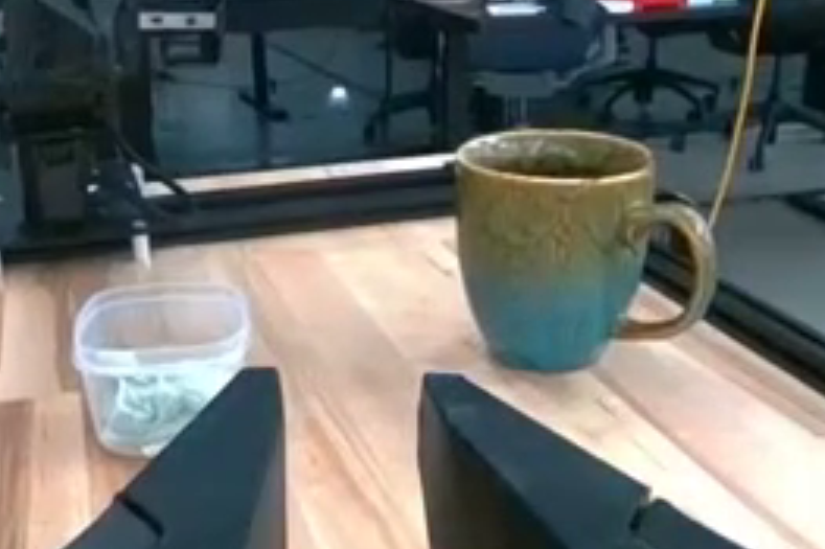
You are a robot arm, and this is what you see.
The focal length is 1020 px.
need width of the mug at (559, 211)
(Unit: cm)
~12.0 cm.
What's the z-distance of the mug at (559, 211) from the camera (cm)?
~49.3 cm.
